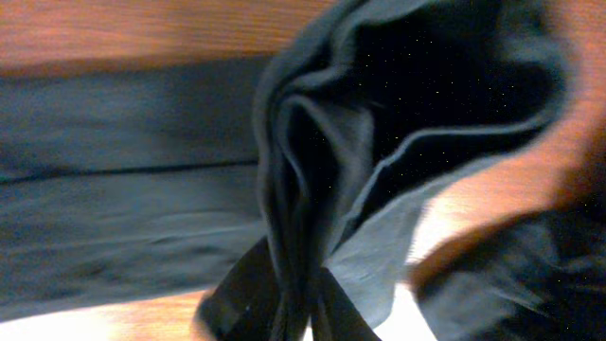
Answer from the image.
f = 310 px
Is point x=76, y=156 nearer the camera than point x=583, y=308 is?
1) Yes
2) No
1
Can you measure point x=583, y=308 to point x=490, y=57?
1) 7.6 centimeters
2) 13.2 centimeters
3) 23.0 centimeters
3
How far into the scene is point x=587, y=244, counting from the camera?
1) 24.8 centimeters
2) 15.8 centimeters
1
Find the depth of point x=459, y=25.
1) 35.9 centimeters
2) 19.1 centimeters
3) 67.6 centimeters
2
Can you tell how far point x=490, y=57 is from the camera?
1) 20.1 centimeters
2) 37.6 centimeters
1
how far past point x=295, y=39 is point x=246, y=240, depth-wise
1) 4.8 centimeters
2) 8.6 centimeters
1
